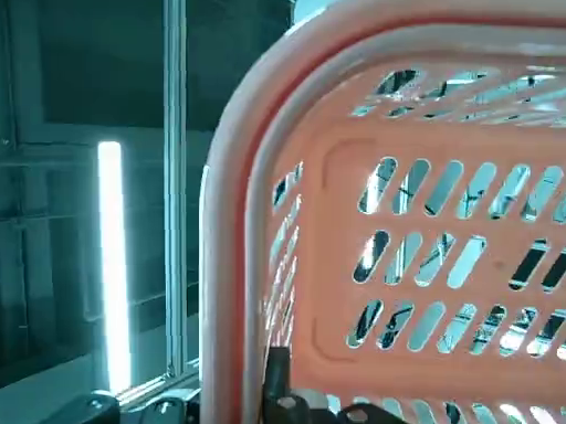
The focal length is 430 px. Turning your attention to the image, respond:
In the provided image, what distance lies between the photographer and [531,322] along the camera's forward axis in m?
0.250

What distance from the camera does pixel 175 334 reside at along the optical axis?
3.770 feet

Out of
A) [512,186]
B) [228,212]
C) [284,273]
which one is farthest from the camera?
[512,186]

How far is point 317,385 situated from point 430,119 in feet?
0.540

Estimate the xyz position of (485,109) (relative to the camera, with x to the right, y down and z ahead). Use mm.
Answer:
(103, -52, 216)

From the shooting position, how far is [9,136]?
231.0 cm

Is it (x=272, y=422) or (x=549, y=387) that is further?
(x=549, y=387)

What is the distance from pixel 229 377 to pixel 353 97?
142 mm

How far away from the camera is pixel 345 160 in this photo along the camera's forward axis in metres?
0.235

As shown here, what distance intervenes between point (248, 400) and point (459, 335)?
7.68 inches

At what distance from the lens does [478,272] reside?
23.6cm

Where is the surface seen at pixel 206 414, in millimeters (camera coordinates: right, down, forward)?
(-18, 49, 102)

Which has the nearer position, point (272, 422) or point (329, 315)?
point (272, 422)

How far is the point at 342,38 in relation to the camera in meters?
0.090

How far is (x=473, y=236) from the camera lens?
0.774ft

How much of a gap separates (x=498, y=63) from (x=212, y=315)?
89 mm

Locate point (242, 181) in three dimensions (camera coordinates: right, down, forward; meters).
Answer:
(-0.009, -0.007, 0.094)

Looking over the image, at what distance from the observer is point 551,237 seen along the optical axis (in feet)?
0.777

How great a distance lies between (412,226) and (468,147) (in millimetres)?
54

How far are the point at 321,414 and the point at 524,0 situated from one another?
105mm

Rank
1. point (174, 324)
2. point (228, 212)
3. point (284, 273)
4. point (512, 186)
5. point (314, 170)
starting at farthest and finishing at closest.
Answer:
1. point (174, 324)
2. point (512, 186)
3. point (314, 170)
4. point (284, 273)
5. point (228, 212)

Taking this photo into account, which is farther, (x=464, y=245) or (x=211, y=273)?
(x=464, y=245)

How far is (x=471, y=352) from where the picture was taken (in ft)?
0.816
